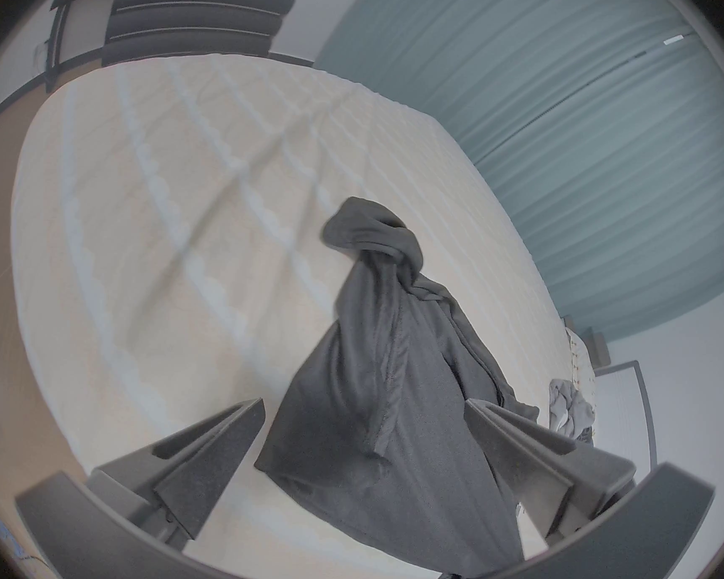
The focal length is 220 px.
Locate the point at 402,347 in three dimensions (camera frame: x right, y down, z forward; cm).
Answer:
(4.1, 5.7, 20.8)

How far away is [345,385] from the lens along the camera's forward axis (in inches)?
6.19

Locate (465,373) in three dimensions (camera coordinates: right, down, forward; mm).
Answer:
(132, 106, 248)

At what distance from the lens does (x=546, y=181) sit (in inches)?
38.43

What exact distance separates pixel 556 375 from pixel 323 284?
89.8 centimetres

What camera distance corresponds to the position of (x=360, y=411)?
0.498 feet

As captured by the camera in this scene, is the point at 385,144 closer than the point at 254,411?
No

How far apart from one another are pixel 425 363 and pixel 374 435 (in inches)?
3.85

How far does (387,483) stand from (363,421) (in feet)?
0.216

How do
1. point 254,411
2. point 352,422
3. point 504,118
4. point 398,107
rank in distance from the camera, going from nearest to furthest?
point 254,411
point 352,422
point 398,107
point 504,118

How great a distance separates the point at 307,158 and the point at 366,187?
89 millimetres

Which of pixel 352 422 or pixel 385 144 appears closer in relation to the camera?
pixel 352 422

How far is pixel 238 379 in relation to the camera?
0.123m

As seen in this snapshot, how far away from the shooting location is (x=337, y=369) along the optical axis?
0.163 m

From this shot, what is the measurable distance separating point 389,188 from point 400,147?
0.203 meters

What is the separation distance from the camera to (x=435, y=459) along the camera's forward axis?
179mm

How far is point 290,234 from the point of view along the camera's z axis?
7.37 inches

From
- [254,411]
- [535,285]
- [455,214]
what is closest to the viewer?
[254,411]

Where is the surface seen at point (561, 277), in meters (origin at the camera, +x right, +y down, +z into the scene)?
(1.361, -0.098, 1.159)

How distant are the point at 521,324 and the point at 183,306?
2.077ft

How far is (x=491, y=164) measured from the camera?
44.43 inches

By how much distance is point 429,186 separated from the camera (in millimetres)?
426

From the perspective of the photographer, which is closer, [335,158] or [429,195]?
[335,158]
